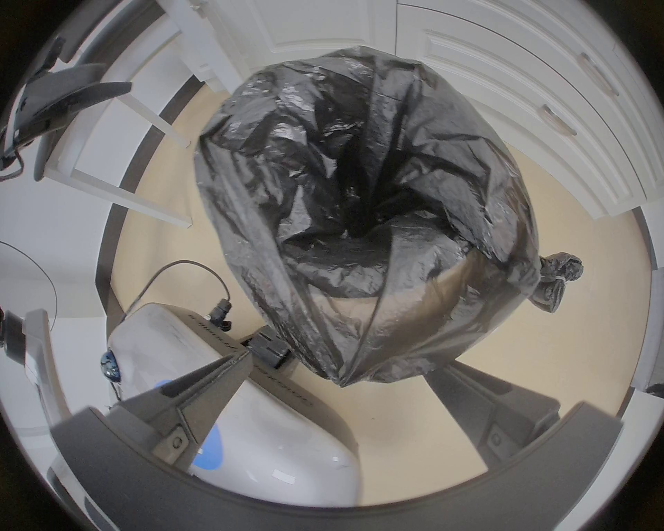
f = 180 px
Compare the depth of the spot at (214,248) and the spot at (188,166); which is closer to the camera?
=> The spot at (214,248).
Camera-to-spot at (249,419) range?
=> 106 millimeters.
Tell me how far it is between the spot at (430,417) and the spot at (308,382).
=> 282 millimeters.
Less than 100 millimeters between the lens and the spot at (430,417)?
=> No.
How far are the spot at (269,389) and the spot at (272,365) from each other?
=> 84 millimeters.
Determine whether the spot at (272,365) is positioned at a distance of less than 500 millimeters from the camera.
=> Yes.
The spot at (269,389) is how far from the camera?
=> 138 millimeters.
Give me the range from the camera to the spot at (308,382).
=> 333 millimeters.
